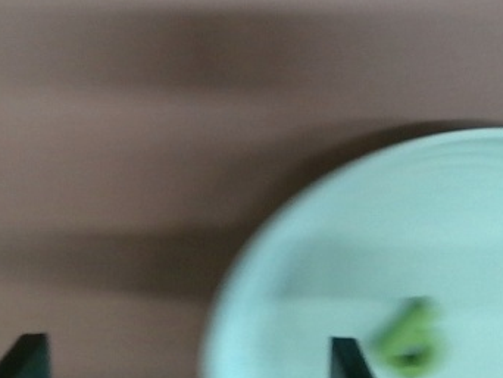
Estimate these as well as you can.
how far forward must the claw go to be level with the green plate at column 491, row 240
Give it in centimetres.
5.9 cm.
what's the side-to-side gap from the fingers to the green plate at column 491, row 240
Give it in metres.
About 0.113 m to the right.
